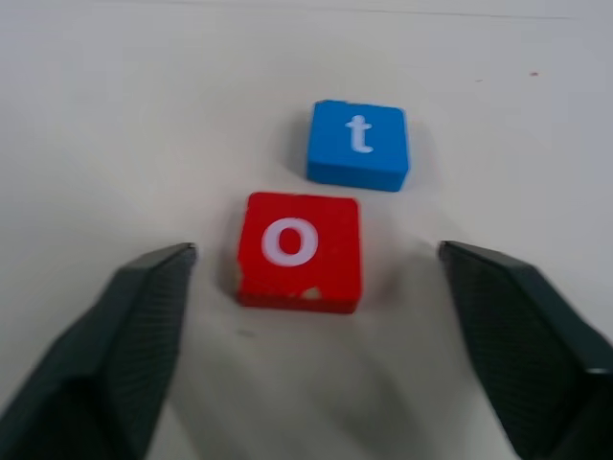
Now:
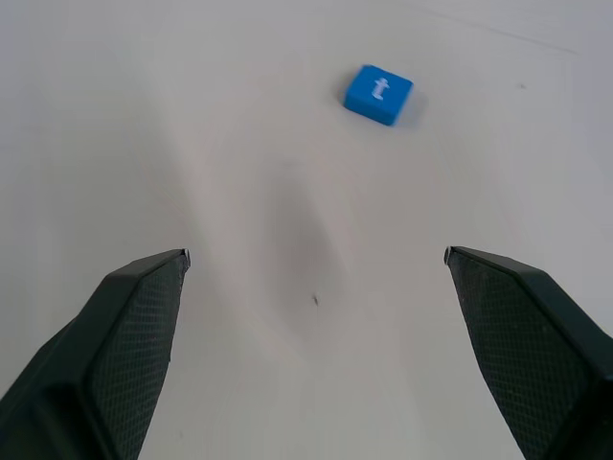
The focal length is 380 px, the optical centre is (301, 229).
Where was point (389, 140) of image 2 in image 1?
[408, 218]
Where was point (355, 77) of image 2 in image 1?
[311, 125]
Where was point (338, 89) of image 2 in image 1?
[289, 151]
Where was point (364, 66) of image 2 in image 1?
[316, 104]
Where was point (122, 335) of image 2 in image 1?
on the gripper
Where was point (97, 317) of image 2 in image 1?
on the gripper
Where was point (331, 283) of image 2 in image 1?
out of view
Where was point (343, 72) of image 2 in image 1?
[283, 122]
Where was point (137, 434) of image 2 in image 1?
on the gripper
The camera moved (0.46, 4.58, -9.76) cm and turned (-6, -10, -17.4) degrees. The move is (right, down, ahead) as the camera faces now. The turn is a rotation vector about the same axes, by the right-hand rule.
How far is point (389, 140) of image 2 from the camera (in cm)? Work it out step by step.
Same point in image 1: (408, 218)
Lens distortion: small
Corrected for the turn = (408, 218) rotated by (6, 10, 17.4) degrees = (488, 222)
Parallax in x = 488 - 389 = 99 px
Pixels from centre = 488 - 301 = 187 px
Depth = (focal length * move right - pixels from centre * move ahead) / parallax = (380 * 0.46 - 187 * (-9.76)) / 99 = (174.8 - (-1825.12)) / 99 = 1999.92 / 99 = 20.2 cm
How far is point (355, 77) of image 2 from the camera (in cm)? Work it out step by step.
Same point in image 1: (311, 125)
Lens distortion: small
Corrected for the turn = (311, 125) rotated by (6, 10, 17.4) degrees = (418, 96)
Parallax in x = 418 - 355 = 63 px
Pixels from centre = 418 - 301 = 117 px
Depth = (focal length * move right - pixels from centre * move ahead) / parallax = (380 * 0.46 - 117 * (-9.76)) / 63 = (174.8 - (-1141.92)) / 63 = 1316.72 / 63 = 20.9 cm
